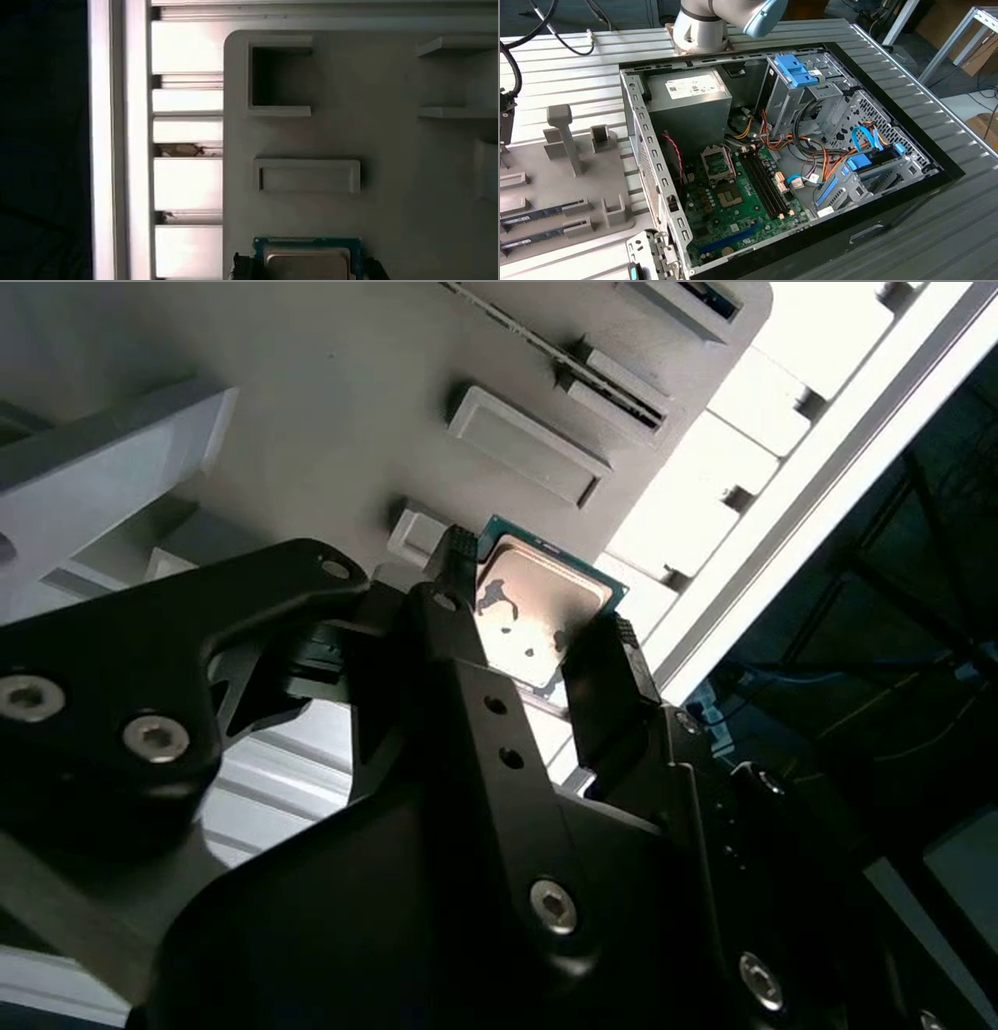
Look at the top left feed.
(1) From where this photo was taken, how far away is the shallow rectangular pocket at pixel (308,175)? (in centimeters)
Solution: around 23.6 centimeters
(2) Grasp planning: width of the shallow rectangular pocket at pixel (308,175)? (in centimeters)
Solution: around 1.8 centimeters
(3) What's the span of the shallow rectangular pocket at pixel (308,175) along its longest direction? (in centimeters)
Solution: around 5.8 centimeters
